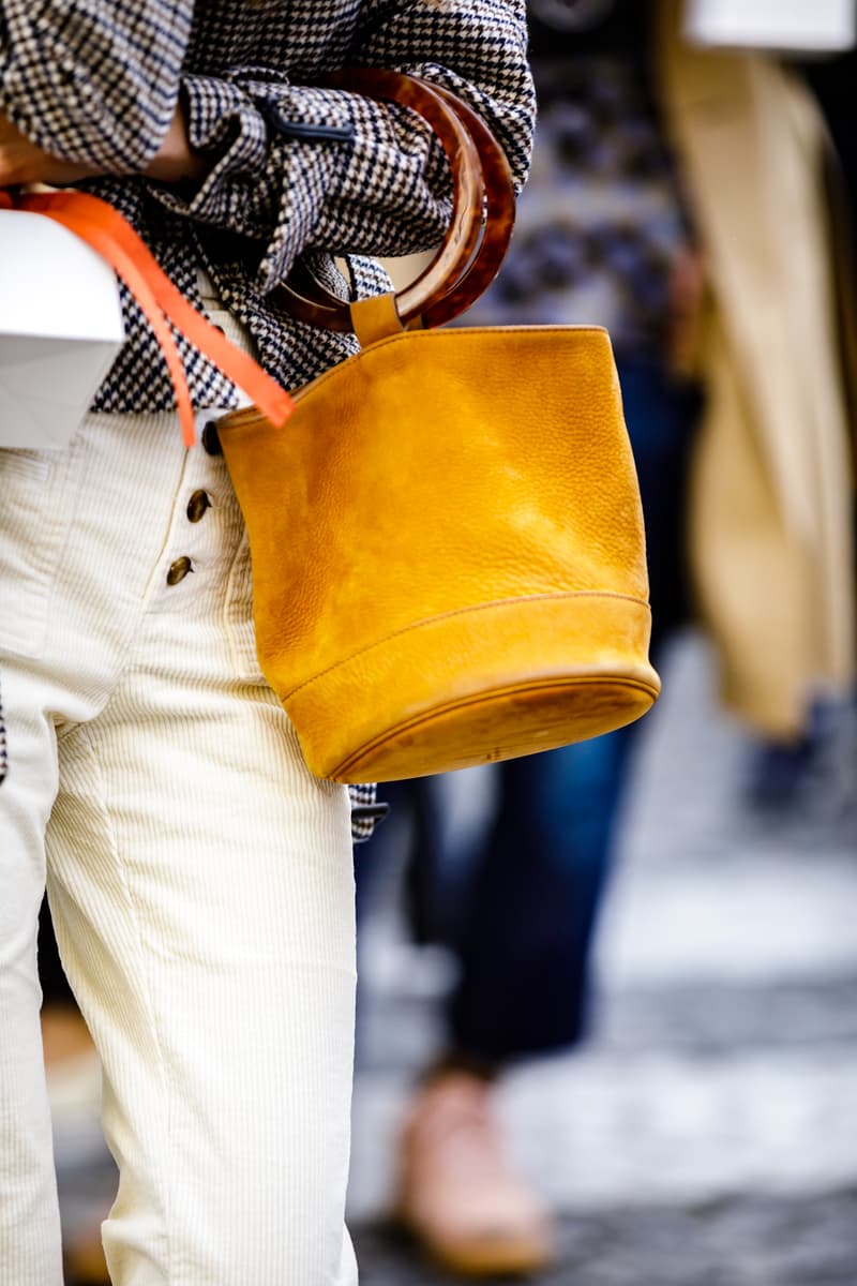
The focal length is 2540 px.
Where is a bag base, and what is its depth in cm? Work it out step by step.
Position in the image: (477, 692)
Edges: (300, 734), (643, 645)
Apparent size = √((643 - 300)² + (734 - 645)²) = 354 px
Real size ≈ 15.4 cm
Distance = focal length · real size / apparent size = 2540 · 15.4 / 354 = 110.5 cm
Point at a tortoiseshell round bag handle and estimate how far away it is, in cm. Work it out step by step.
Position in the image: (468, 218)
Edges: (404, 323), (465, 104)
Apparent size = √((465 - 404)² + (323 - 104)²) = 227 px
Real size ≈ 10.4 cm
Distance = focal length · real size / apparent size = 2540 · 10.4 / 227 = 116.4 cm
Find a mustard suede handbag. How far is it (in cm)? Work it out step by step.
Position in the image: (445, 513)
Edges: (434, 86), (445, 771)
Apparent size = √((445 - 434)² + (771 - 86)²) = 685 px
Real size ≈ 30.2 cm
Distance = focal length · real size / apparent size = 2540 · 30.2 / 685 = 112.0 cm
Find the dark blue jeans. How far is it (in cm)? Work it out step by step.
Position in the image: (547, 815)
Edges: (470, 1056), (681, 387)
Apparent size = √((681 - 470)² + (1056 - 387)²) = 701 px
Real size ≈ 60.6 cm
Distance = focal length · real size / apparent size = 2540 · 60.6 / 701 = 219.6 cm
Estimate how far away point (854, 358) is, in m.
2.343
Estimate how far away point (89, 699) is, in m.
1.139
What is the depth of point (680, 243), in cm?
211.7
